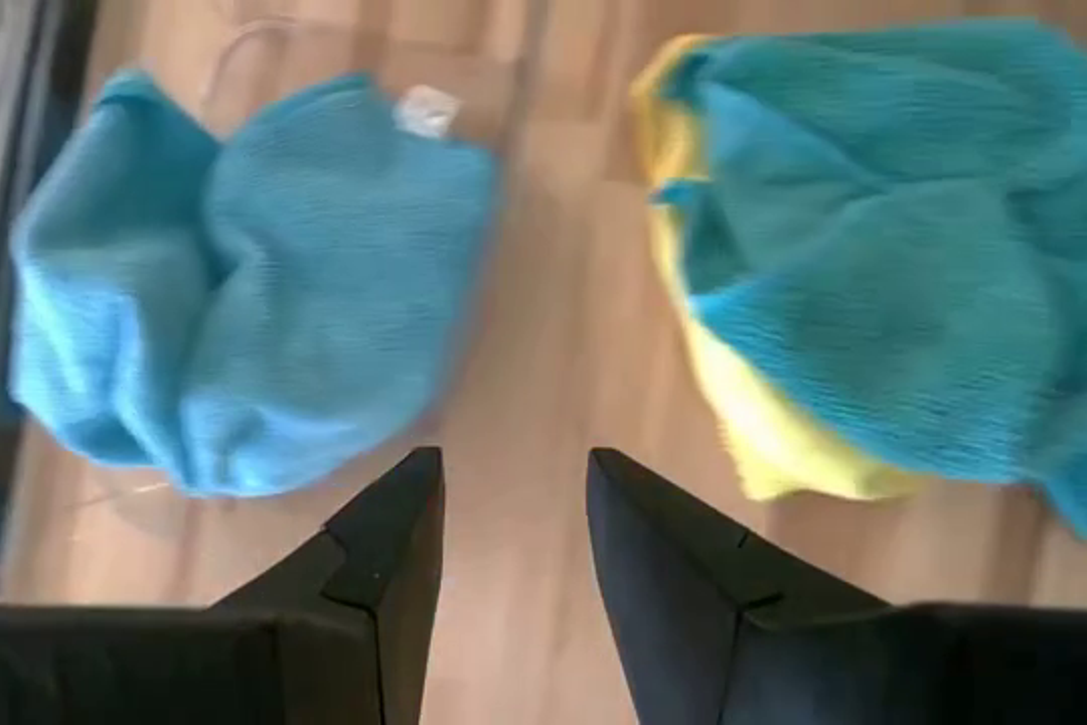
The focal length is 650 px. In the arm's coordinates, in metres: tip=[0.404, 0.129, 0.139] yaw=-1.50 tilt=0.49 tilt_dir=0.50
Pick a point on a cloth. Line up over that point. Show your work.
Cloth: at (246, 264)
Spot straight below the gripper: (573, 454)
Error right in the image ≈ -0.099 m
Error up in the image ≈ 0.063 m
Image right, in the arm's axes = (cos(yaw), sin(yaw)) = (cos(-1.50), sin(-1.50)) = (0.071, -0.997)
Image up, in the arm's axes = (-sin(yaw), cos(yaw)) = (0.997, 0.071)
Move = error right × image right + error up × image up = -0.099 × (0.071, -0.997) + 0.063 × (0.997, 0.071) = (0.056, 0.103) m
New position = tip + move = (0.404, 0.129) + (0.056, 0.103) = (0.460, 0.232) m
Distance to move = √(0.056² + 0.103²) = 0.117 m
Lined up already (within 0.02 m)? 0.117 ≥ 0.02, so no
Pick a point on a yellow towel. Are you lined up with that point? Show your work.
Yellow towel: at (792, 456)
Spot straight below the gripper: (573, 454)
Error right in the image ≈ 0.072 m
Error up in the image ≈ 0.000 m
Image right, in the arm's axes = (cos(yaw), sin(yaw)) = (cos(-1.50), sin(-1.50)) = (0.071, -0.997)
Image up, in the arm's axes = (-sin(yaw), cos(yaw)) = (0.997, 0.071)
Move = error right × image right + error up × image up = 0.072 × (0.071, -0.997) + 0.000 × (0.997, 0.071) = (0.005, -0.072) m
New position = tip + move = (0.404, 0.129) + (0.005, -0.072) = (0.409, 0.057) m
Distance to move = √(0.005² + (-0.072)²) = 0.072 m
Lined up (within 0.02 m)? 0.072 ≥ 0.02, so no
